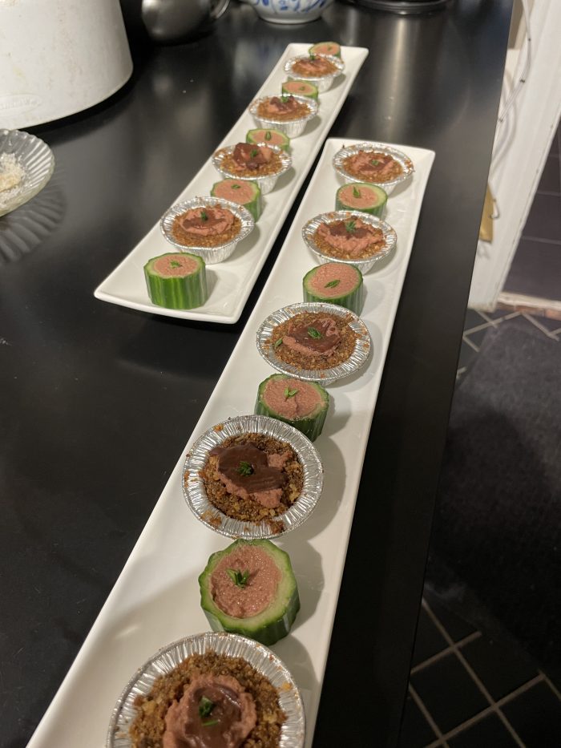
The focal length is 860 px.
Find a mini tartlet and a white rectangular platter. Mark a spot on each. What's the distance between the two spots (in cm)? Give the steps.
Mini tartlet: pixel (252, 478), depth ≈ 48.4 cm
White rectangular platter: pixel (267, 227), depth ≈ 69.6 cm
Difference in the image plane ≈ 17.7 cm
Depth difference = 69.6 - 48.4 = 21.2 cm
Distance = √(difference in the image plane² + depth difference²) = √(17.7² + 21.2²) = 27.6 cm
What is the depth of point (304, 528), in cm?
48.5
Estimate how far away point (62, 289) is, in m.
0.64
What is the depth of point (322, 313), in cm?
58.9
